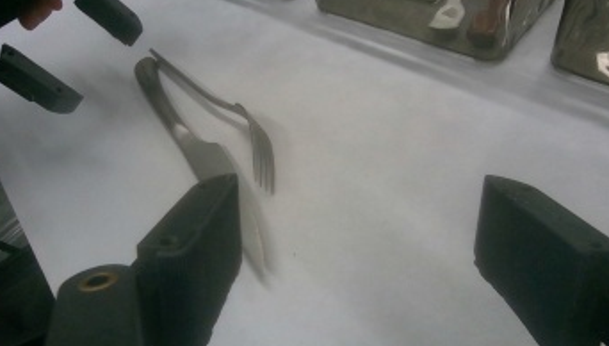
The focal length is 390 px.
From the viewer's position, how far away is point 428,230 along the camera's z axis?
0.172m

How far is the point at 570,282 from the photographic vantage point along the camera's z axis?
0.067m

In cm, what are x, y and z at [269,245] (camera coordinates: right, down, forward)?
(-1.7, 3.6, 19.2)

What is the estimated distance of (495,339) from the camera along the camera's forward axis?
0.140 meters

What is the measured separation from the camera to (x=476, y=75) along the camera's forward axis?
0.216 meters

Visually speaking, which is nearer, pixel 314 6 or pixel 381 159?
pixel 381 159

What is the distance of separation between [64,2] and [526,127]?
19.45 inches

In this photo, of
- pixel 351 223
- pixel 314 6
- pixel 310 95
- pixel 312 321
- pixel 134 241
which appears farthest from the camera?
pixel 314 6

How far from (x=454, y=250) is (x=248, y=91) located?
0.560 feet

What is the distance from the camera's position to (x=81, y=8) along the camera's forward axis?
26.6 centimetres

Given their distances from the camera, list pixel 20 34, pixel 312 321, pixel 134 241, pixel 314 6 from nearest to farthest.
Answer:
pixel 312 321 → pixel 134 241 → pixel 314 6 → pixel 20 34

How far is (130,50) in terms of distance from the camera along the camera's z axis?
0.344 meters

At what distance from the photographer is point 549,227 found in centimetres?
7.2

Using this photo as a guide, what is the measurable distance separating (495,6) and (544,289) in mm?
166

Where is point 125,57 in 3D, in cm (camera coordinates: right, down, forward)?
(-15.4, -9.9, 34.0)

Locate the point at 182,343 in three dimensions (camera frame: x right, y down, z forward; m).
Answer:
(-0.021, 0.030, 0.069)

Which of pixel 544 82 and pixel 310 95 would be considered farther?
pixel 310 95

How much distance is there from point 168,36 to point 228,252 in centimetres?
30.6

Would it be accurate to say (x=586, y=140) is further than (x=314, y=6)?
No

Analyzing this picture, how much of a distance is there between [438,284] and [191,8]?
326 mm

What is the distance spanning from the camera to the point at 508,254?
85 millimetres

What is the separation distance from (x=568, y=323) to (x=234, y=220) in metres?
0.071

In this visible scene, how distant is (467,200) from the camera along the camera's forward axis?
17.4 centimetres
